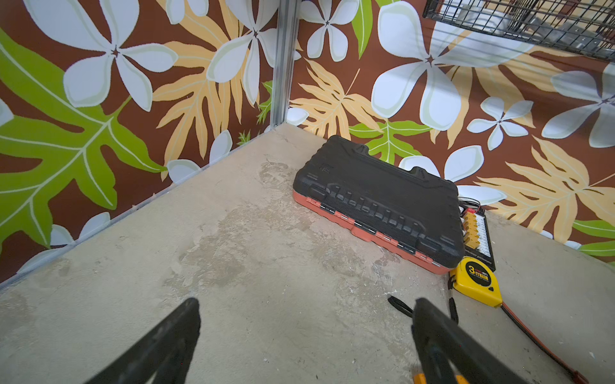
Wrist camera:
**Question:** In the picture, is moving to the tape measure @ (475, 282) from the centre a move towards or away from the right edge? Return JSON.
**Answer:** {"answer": "towards"}

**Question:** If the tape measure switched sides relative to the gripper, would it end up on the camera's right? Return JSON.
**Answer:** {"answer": "no"}

